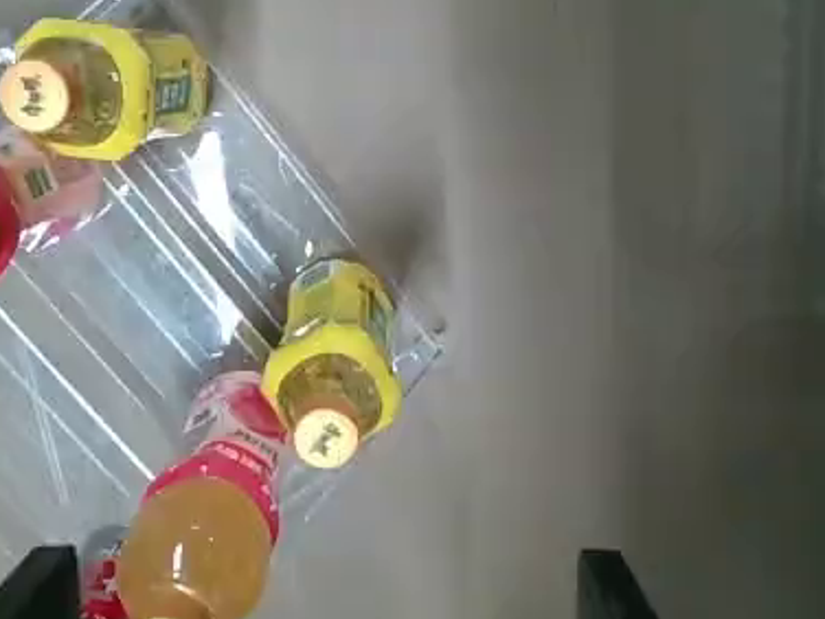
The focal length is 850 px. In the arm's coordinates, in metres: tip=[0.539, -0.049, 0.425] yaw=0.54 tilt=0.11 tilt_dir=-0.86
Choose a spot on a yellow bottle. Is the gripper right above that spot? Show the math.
Yellow bottle: at (95, 88)
Spot straight below the gripper: (364, 212)
Offset right in the image ≈ -0.110 m
Offset up in the image ≈ 0.083 m
Image right, in the arm's axes = (cos(yaw), sin(yaw)) = (cos(0.54), sin(0.54)) = (0.858, 0.514)
Image up, in the arm's axes = (-sin(yaw), cos(yaw)) = (-0.514, 0.858)
Move = offset right × image right + offset up × image up = -0.110 × (0.858, 0.514) + 0.083 × (-0.514, 0.858) = (-0.137, 0.015) m
New position = tip + move = (0.539, -0.049) + (-0.137, 0.015) = (0.402, -0.034) m
Length of the move = √((-0.137)² + 0.015²) = 0.138 m
Lined up (within 0.02 m)? 0.138 ≥ 0.02, so no
